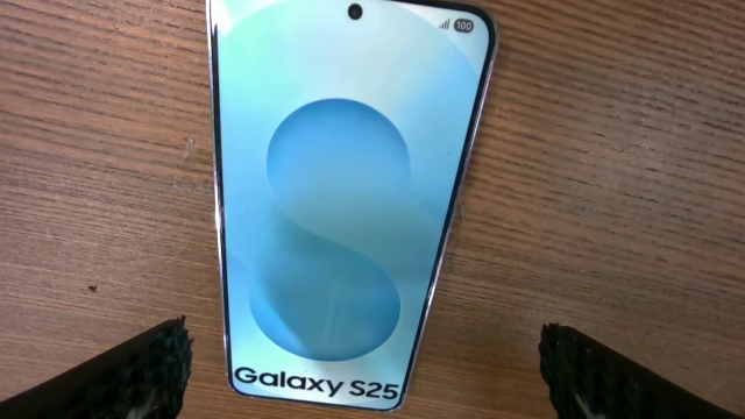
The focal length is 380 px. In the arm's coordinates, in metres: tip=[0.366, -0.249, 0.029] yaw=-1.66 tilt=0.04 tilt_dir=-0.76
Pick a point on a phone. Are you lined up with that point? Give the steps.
Phone: pixel (350, 79)
Going straight down, the gripper lands at: (368, 274)
Error right in the picture ≈ -0.004 m
Error up in the picture ≈ 0.061 m
Picture right, in the arm's axes = (cos(yaw), sin(yaw)) = (cos(-1.66), sin(-1.66)) = (-0.089, -0.996)
Picture up, in the arm's axes = (-sin(yaw), cos(yaw)) = (0.996, -0.089)
Move = error right × picture right + error up × picture up = -0.004 × (-0.089, -0.996) + 0.061 × (0.996, -0.089) = (0.061, -0.001) m
Goal = tip + move = (0.366, -0.249) + (0.061, -0.001) = (0.427, -0.250) m
Distance to move = √(0.061² + (-0.001)²) = 0.061 m
Lined up (within 0.02 m)? 0.061 ≥ 0.02, so no
